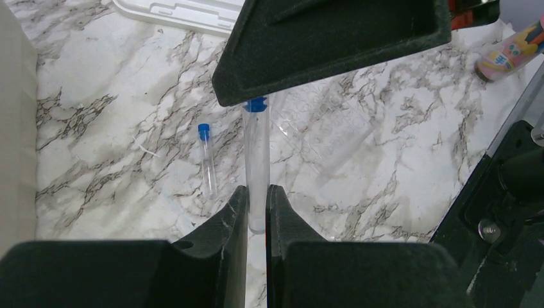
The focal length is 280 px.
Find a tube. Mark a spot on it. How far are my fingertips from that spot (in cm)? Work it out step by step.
Where the fingertips would meet: at (260, 192), depth: about 14.9 cm
Tube: at (206, 144), depth: about 30.9 cm
Forward = object depth - fingertip depth = 30.9 - 14.9 = 16.0 cm
Right of the fingertips: about -6.8 cm
Down from the fingertips: about -3.3 cm
Straight-line distance = sqrt(forward^2 + right^2 + down^2) = sqrt(16.0^2 + (-6.8)^2 + (-3.3)^2) = 17.7 cm
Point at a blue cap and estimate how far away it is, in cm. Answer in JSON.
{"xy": [203, 126], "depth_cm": 30.7}
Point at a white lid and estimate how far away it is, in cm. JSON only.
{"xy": [208, 16], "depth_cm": 35.2}
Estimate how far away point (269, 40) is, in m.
0.100
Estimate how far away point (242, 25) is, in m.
0.100
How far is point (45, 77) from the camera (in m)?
0.303
